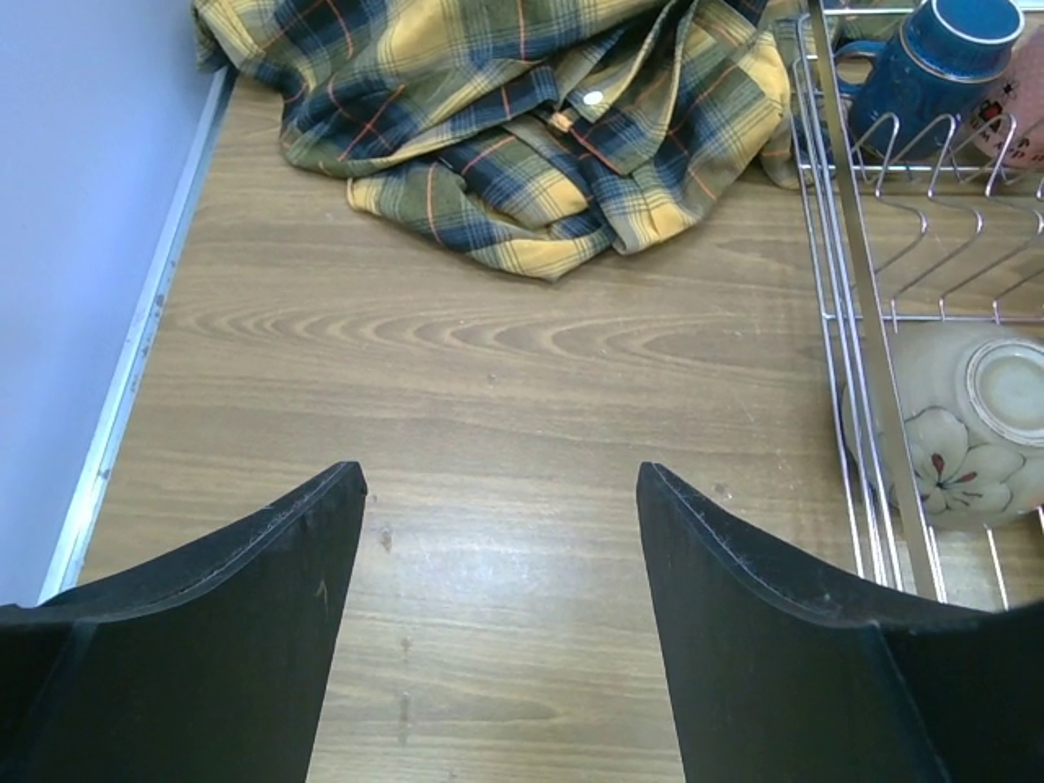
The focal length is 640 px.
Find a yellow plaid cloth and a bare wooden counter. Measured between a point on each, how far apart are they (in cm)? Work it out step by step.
Yellow plaid cloth: at (506, 115), depth ≈ 41.5 cm
Bare wooden counter: at (490, 359), depth ≈ 39.9 cm
Offset across the image ≈ 16.1 cm
Depth offset = 41.5 − 39.9 = 1.6 cm
Total distance = √(offset across the image² + depth offset²) = √(16.1² + 1.6²) = 16.2 cm
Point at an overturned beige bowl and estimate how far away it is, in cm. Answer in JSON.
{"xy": [963, 424], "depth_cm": 29.1}
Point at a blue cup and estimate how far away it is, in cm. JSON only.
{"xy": [938, 66], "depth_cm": 35.0}
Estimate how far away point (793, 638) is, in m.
0.064
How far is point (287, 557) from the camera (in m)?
0.104
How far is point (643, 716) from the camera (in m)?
0.328
